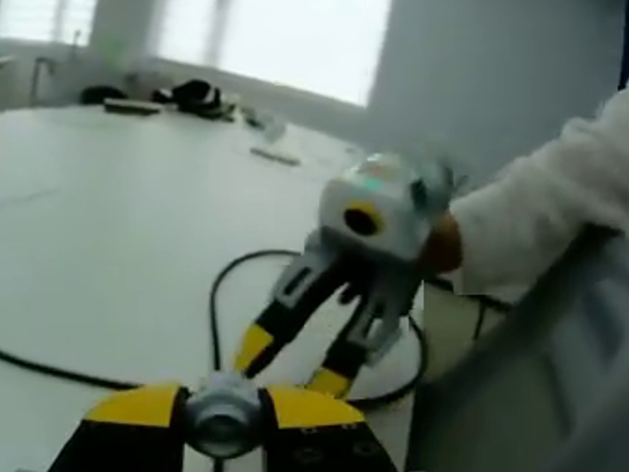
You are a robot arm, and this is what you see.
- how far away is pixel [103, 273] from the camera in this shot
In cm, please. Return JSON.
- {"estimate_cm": 38.3}
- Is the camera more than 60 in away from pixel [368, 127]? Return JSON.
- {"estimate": true}
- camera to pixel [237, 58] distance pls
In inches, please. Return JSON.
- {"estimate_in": 94.7}
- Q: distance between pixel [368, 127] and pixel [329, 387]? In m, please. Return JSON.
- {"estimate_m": 2.315}
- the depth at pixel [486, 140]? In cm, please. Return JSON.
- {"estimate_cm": 225.5}
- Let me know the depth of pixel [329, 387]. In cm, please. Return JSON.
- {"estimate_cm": 24.0}
